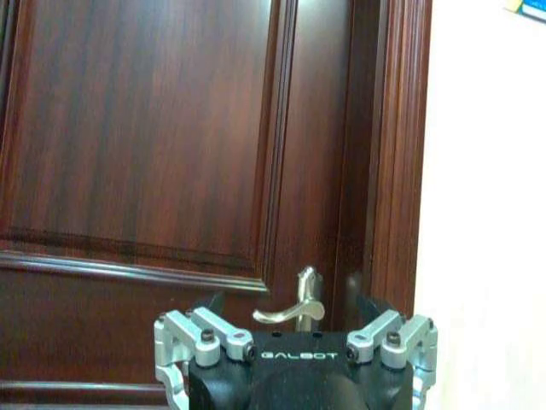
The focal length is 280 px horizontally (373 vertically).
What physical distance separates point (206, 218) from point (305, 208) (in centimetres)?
17.5

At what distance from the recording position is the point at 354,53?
50.5 cm

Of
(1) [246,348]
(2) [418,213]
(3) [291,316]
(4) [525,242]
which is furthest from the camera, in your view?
(4) [525,242]

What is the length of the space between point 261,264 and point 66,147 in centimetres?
34.0

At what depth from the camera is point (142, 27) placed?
0.460 metres

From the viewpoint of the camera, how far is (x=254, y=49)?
0.494 metres

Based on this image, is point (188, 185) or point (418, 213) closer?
point (418, 213)

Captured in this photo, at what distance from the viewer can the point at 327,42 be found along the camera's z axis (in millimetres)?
520

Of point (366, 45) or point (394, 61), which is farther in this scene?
point (366, 45)

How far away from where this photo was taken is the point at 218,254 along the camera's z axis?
467mm

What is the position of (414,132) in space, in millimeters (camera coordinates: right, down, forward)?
(206, -85, 412)

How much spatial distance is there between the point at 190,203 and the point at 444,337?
44.1 cm

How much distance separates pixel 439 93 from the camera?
1.474 feet

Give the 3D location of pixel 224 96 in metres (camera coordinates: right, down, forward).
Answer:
(-0.090, -0.146, 0.481)

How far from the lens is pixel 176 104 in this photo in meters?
0.464

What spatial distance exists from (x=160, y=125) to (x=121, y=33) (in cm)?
13.0

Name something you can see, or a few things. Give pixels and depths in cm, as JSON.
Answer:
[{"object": "door handle", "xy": [299, 309], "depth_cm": 44.5}]

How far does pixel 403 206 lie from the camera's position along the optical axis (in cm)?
40.6
